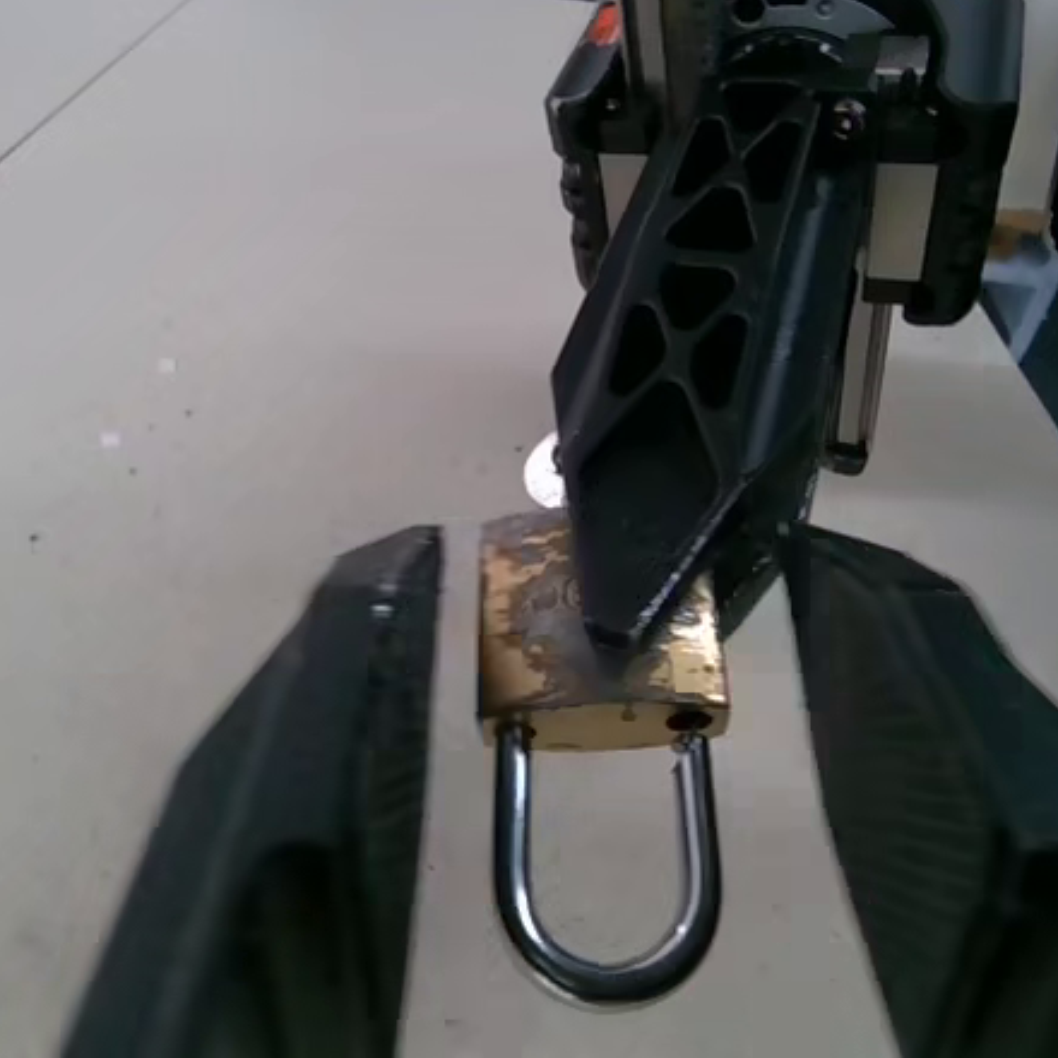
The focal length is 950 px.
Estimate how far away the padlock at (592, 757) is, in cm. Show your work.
Physical span ~ 2.2 cm
Endpoints: (496, 757), (708, 757)
Span in the image = 708 - 496 = 212 px
Depth = focal length * physical span / span in the image = 950 * 2.2 / 212 = 9.9 cm
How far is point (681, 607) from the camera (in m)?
0.087
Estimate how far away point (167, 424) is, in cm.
25.2
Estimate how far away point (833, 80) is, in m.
0.113
